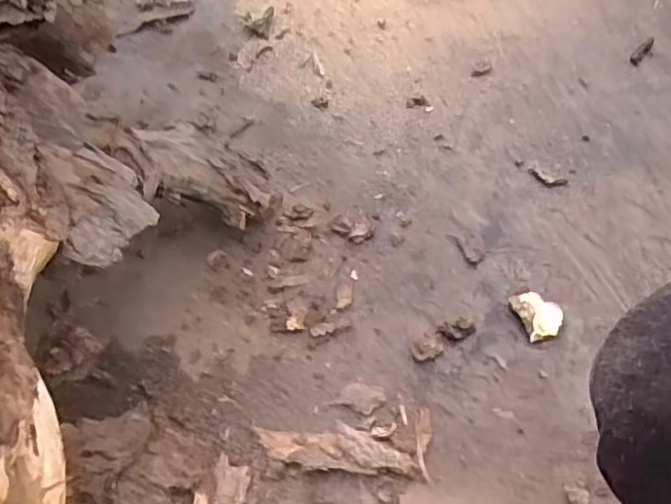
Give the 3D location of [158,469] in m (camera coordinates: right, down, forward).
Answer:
(-0.191, 0.234, 0.676)

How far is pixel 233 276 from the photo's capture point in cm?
84.8

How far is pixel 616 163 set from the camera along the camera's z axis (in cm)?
90.0

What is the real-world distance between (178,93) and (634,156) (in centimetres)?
73.6

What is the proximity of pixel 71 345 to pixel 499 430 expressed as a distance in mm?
525

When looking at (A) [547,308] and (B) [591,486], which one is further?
(A) [547,308]

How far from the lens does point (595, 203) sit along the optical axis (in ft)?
2.81

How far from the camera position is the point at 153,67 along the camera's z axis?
1.13 metres

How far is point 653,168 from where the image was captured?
893 millimetres

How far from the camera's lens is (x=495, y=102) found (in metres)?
1.00

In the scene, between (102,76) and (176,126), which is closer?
(176,126)

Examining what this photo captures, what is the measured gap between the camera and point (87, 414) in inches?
29.35

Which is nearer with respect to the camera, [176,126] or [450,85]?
[176,126]

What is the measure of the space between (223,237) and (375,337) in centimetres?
27.1

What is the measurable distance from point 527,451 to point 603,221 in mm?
344

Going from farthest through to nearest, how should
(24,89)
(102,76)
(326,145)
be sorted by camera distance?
(102,76)
(326,145)
(24,89)

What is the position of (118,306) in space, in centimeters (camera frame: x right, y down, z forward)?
(-28.7, 7.1, 82.8)

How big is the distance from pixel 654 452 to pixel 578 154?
2.225ft

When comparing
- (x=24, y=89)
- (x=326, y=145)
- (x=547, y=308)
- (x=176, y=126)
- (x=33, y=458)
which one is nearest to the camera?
(x=33, y=458)

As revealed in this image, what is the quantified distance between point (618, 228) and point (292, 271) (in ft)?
1.43

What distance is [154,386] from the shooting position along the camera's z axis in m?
0.76

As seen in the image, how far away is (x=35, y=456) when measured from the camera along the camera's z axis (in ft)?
1.25

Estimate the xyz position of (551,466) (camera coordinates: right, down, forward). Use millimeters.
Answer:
(226, 224, 653)
